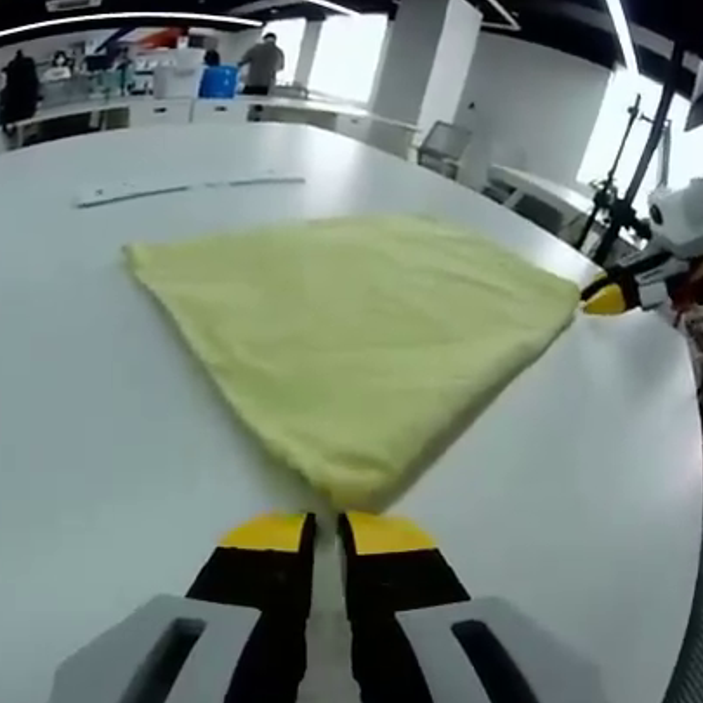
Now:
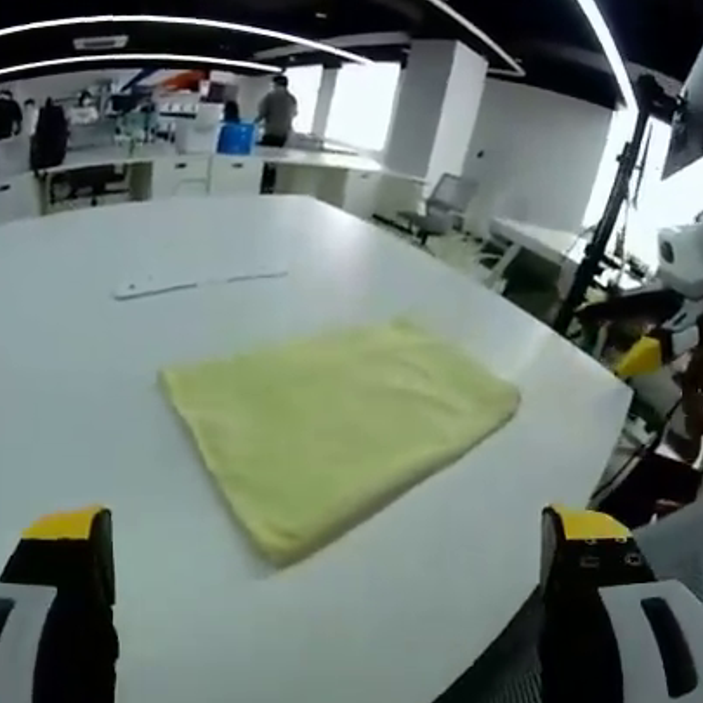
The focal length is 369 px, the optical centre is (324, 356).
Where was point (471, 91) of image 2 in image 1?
[464, 43]
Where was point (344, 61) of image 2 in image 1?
[330, 13]
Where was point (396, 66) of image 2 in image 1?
[384, 18]
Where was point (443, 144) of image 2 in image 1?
[435, 94]
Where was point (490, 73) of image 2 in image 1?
[484, 27]
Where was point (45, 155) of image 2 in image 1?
[15, 110]
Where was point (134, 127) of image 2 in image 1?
[109, 85]
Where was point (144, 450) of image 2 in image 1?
[92, 424]
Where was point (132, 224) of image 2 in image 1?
[104, 145]
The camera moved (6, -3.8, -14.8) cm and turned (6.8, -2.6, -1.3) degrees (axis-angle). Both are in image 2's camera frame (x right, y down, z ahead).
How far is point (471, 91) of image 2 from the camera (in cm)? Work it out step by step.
Same point in image 1: (464, 43)
Lens distortion: too large to triangulate
Estimated depth ≈ 350.4 cm
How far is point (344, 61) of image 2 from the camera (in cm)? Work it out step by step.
Same point in image 1: (330, 13)
Lens distortion: too large to triangulate
Estimated depth ≈ 507.1 cm
